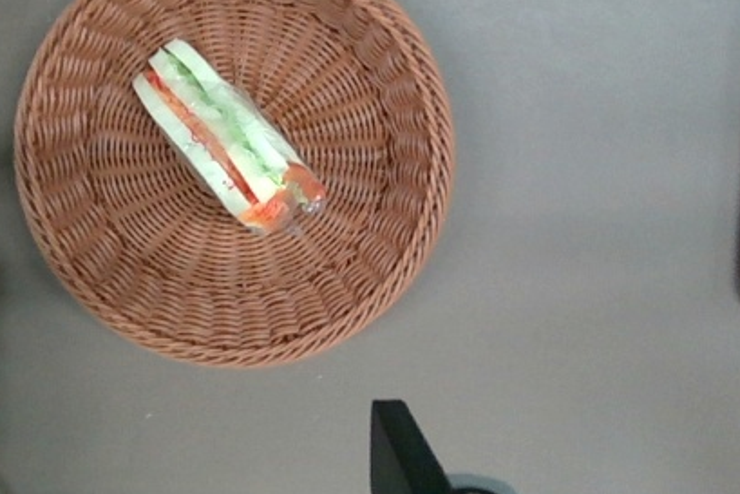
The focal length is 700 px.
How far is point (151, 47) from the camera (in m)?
0.496
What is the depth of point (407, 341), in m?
0.548
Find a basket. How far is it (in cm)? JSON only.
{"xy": [371, 218], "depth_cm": 51.5}
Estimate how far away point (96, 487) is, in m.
0.574
